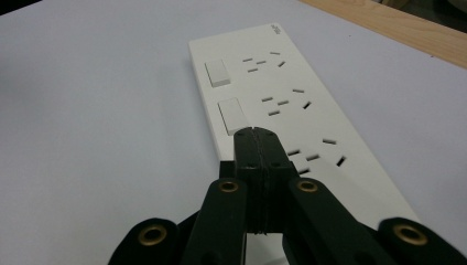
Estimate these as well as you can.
Prompt: Give your best guess for how wide the switch @ (218,73) is. Reply in plain English.
Response: About 14 millimetres.

Prompt: Length of the straight line joining the white power strip @ (263,91) and the switch @ (218,73)? Reply in plain English.
Response: About 38 millimetres.

Prompt: depth of the switch @ (218,73)
Reply in plain English.
Response: About 181 millimetres.

